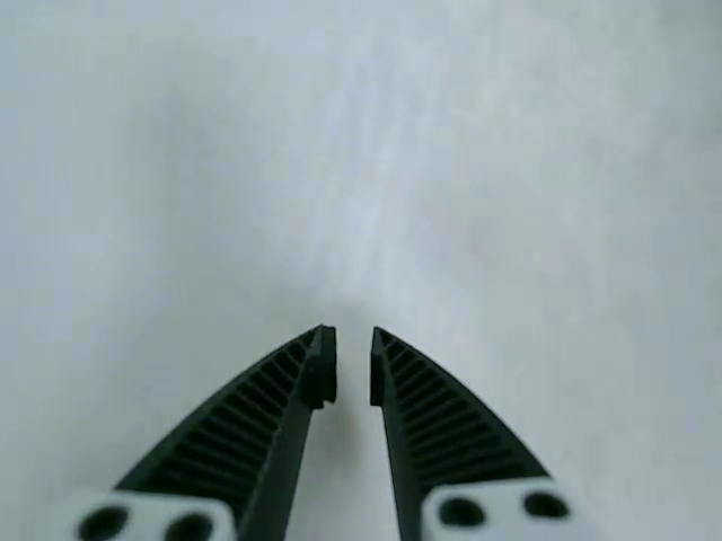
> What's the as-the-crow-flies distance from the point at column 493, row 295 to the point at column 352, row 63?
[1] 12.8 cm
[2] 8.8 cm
2
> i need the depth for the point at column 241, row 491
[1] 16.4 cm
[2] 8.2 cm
2
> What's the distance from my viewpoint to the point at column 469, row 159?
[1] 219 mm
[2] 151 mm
2
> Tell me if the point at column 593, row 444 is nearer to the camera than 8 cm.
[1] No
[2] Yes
1
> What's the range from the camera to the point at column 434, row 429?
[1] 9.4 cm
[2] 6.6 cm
1
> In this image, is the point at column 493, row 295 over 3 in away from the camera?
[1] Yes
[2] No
1
